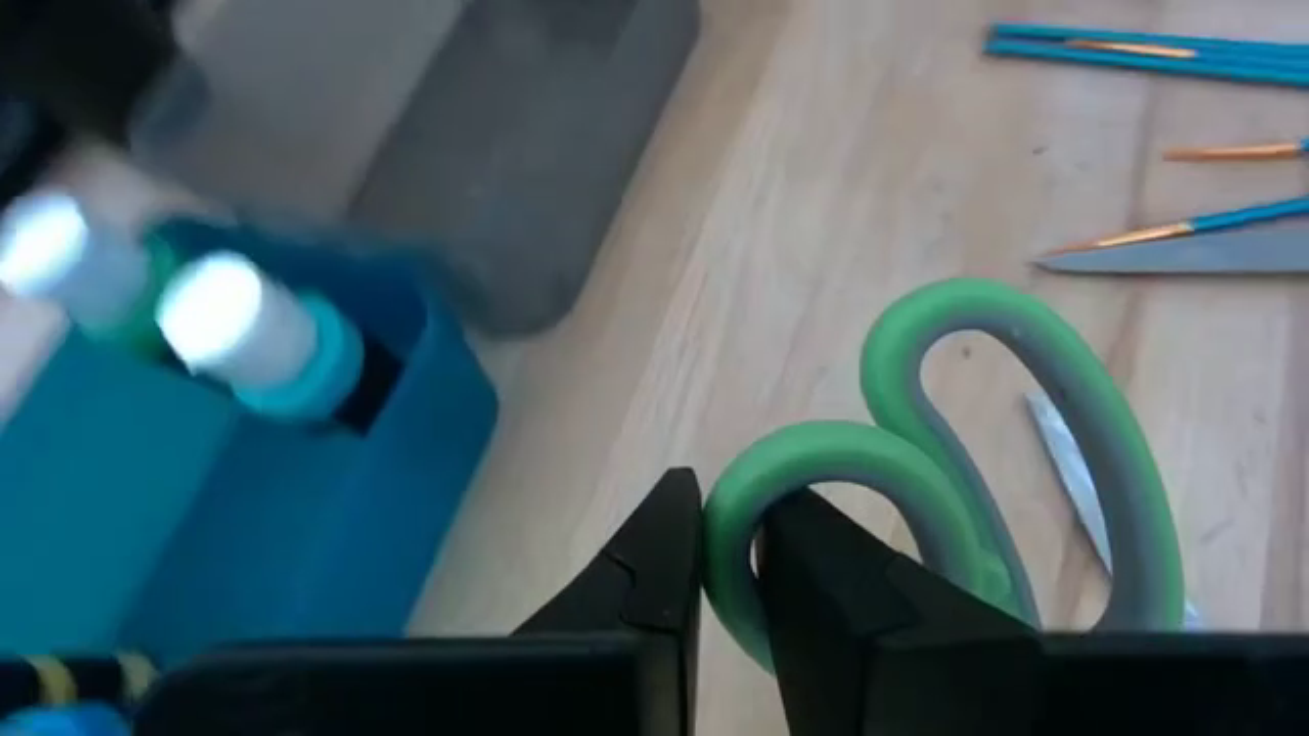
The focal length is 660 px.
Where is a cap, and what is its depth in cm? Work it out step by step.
Location: (234, 319)
Edges: (192, 370), (278, 285)
Apparent size = sqrt((278 - 192)^2 + (370 - 285)^2) = 121 px
Actual size ≈ 2.7 cm
Depth = focal length * actual size / apparent size = 660 * 2.7 / 121 = 14.7 cm
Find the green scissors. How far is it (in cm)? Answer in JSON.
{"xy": [903, 456], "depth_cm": 9.5}
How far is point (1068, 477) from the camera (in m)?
0.193
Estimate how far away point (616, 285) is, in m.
0.251
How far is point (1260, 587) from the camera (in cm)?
17.7
